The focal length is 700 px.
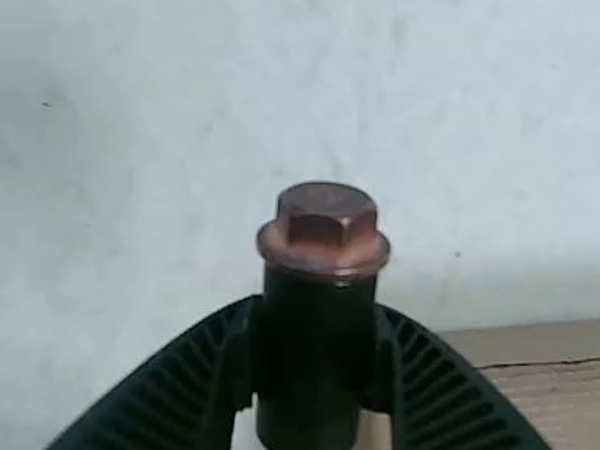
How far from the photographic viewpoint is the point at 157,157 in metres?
0.223

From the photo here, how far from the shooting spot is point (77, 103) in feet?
0.719

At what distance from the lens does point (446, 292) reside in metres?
0.241

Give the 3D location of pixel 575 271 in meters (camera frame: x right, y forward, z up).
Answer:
(0.098, 0.247, -0.016)

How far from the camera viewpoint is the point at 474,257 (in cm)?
24.2

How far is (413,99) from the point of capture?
235mm

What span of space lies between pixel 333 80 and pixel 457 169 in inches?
2.07

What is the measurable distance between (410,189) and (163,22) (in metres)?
0.096

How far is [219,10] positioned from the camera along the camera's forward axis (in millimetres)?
223

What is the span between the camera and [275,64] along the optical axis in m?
0.226

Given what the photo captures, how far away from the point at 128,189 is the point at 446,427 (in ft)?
0.498

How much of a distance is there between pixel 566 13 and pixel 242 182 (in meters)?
0.127

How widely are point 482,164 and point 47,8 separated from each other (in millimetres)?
148

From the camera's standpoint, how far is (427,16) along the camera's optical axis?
0.763ft

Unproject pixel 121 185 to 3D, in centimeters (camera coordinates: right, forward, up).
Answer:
(-5.5, 22.2, 1.2)

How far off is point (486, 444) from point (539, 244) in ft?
0.546

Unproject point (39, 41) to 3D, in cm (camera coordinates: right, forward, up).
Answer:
(-7.8, 21.7, 5.6)

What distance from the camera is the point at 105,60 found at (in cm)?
21.9
